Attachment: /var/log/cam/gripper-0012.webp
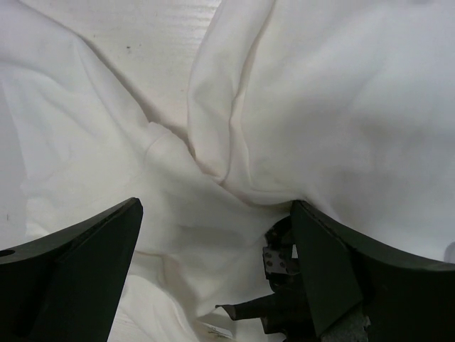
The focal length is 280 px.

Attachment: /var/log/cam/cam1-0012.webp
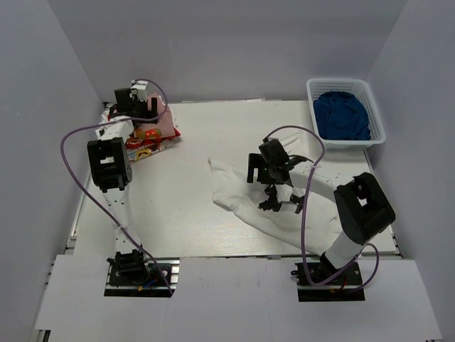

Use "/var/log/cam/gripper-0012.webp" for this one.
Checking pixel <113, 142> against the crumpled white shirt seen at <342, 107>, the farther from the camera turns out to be pixel <113, 142>.
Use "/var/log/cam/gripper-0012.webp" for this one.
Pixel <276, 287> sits 186 mm from the camera.
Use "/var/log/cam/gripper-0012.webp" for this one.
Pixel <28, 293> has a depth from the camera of 66 mm.
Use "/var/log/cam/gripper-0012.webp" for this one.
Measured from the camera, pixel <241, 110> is 162 mm away.
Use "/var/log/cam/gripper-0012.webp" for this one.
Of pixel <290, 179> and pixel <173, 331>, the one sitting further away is pixel <173, 331>.
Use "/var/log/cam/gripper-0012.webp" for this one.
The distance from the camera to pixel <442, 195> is 151 mm.
